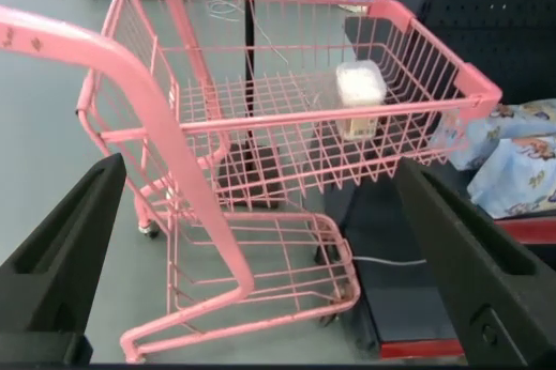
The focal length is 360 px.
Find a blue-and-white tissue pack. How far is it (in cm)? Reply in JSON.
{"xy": [526, 182], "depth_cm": 48.7}
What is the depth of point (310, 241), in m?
1.083
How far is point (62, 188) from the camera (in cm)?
131.0
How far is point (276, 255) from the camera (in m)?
1.057
